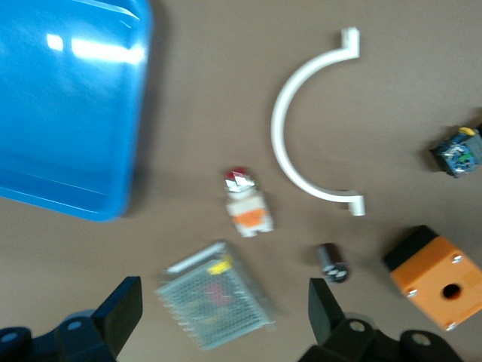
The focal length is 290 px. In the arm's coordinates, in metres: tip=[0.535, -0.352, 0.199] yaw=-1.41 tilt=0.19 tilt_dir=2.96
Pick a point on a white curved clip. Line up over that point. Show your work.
White curved clip: at (349, 50)
Going straight down, the gripper lands at: (243, 200)
Error right in the image ≈ 0.106 m
Error up in the image ≈ 0.153 m
Image right, in the arm's axes = (cos(yaw), sin(yaw)) = (cos(-1.41), sin(-1.41)) = (0.160, -0.987)
Image up, in the arm's axes = (-sin(yaw), cos(yaw)) = (0.987, 0.160)
Move = error right * image right + error up * image up = 0.106 * (0.160, -0.987) + 0.153 * (0.987, 0.160) = (0.168, -0.080) m
New position = tip + move = (0.535, -0.352) + (0.168, -0.080) = (0.703, -0.432) m
Distance to move = sqrt(0.168^2 + (-0.080)^2) = 0.186 m
Lined up to begin with (within 0.02 m)? 0.186 >= 0.02, so no
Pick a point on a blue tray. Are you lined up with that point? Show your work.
Blue tray: at (74, 54)
Going straight down, the gripper lands at: (243, 200)
Error right in the image ≈ -0.190 m
Error up in the image ≈ 0.161 m
Image right, in the arm's axes = (cos(yaw), sin(yaw)) = (cos(-1.41), sin(-1.41)) = (0.160, -0.987)
Image up, in the arm's axes = (-sin(yaw), cos(yaw)) = (0.987, 0.160)
Move = error right * image right + error up * image up = -0.190 * (0.160, -0.987) + 0.161 * (0.987, 0.160) = (0.129, 0.213) m
New position = tip + move = (0.535, -0.352) + (0.129, 0.213) = (0.664, -0.139) m
Distance to move = sqrt(0.129^2 + 0.213^2) = 0.249 m
Lined up (within 0.02 m)? 0.249 >= 0.02, so no
